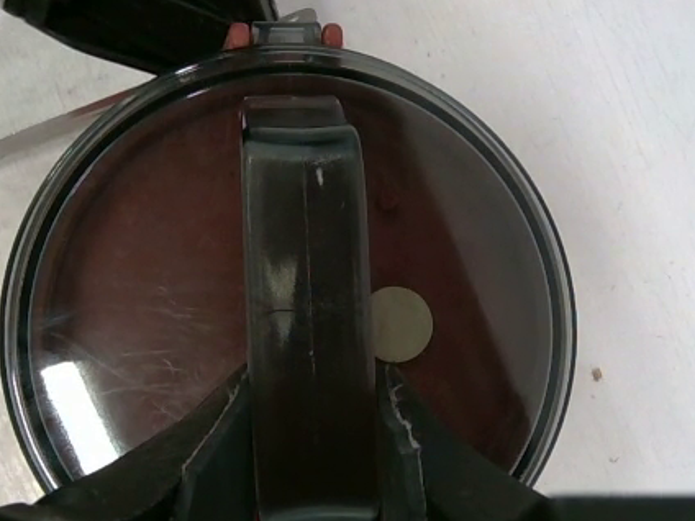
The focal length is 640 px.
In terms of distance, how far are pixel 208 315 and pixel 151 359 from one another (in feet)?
0.057

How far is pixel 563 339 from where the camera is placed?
16.4cm

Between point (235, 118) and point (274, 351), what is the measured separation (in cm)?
6.7

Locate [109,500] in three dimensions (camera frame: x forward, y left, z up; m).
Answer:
(0.070, 0.027, -0.027)

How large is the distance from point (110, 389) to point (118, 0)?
10.9 centimetres

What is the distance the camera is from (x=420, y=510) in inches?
2.78

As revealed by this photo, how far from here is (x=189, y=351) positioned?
0.153 m

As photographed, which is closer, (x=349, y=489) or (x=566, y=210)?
(x=349, y=489)

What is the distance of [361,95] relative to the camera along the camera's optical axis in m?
0.165

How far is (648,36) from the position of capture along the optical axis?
1.125 ft

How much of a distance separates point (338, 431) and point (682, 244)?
0.279 metres

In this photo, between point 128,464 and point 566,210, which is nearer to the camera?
point 128,464

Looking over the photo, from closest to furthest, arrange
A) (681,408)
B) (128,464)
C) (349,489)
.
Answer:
(128,464)
(349,489)
(681,408)

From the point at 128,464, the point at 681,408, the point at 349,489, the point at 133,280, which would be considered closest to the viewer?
the point at 128,464

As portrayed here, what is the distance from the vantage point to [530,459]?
6.32 inches

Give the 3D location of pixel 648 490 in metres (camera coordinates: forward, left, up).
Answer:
(0.316, -0.153, -0.117)

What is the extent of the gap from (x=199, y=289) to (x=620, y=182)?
10.03 inches

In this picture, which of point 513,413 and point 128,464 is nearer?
point 128,464

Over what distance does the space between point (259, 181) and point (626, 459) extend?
0.275m

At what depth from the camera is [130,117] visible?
15.6 cm

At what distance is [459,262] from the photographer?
0.170 m

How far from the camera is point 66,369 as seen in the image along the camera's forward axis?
0.493ft

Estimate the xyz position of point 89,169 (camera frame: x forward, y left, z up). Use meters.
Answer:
(0.155, 0.062, 0.022)
